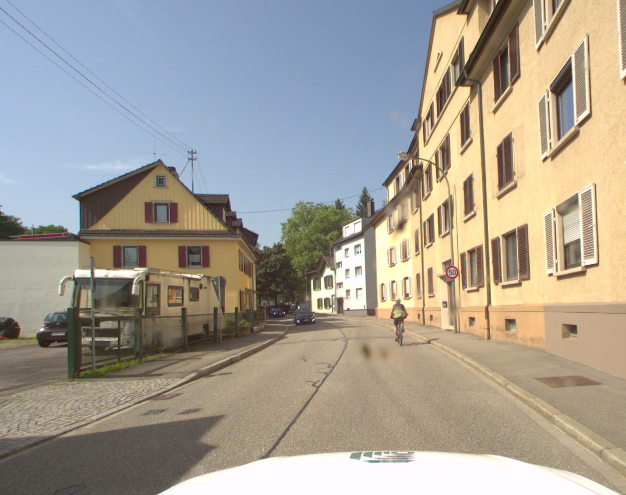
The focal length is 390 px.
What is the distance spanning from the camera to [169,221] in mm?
26066

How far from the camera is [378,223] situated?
37652 mm

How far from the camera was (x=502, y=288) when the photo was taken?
39.2ft

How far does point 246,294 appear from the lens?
102 feet

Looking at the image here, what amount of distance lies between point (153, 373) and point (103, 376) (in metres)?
1.07

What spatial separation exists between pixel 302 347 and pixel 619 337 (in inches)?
446

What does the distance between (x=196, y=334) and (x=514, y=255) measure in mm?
12274

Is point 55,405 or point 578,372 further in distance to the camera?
point 55,405

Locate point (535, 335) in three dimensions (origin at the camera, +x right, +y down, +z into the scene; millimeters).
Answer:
(5923, 2258, 9485)

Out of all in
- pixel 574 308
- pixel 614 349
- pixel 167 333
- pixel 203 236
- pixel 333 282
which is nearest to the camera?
pixel 614 349

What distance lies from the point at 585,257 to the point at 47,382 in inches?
466

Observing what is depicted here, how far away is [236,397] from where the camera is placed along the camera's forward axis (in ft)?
23.8

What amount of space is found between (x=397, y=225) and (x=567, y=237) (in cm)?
2319

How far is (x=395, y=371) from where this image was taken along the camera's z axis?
8.44m

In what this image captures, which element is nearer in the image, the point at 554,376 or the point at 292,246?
the point at 554,376

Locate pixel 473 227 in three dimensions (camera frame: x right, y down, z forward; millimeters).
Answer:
(6288, -772, 14699)

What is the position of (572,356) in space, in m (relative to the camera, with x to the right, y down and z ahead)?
(5.61, 2.28, 7.52)

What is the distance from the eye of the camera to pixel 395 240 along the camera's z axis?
31.8 metres

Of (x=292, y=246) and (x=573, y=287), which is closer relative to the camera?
(x=573, y=287)

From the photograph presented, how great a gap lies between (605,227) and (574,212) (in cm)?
156

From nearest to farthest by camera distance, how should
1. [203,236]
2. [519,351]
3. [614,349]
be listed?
[614,349]
[519,351]
[203,236]

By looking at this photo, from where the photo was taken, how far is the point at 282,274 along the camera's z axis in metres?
76.8

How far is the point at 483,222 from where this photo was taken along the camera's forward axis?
535 inches
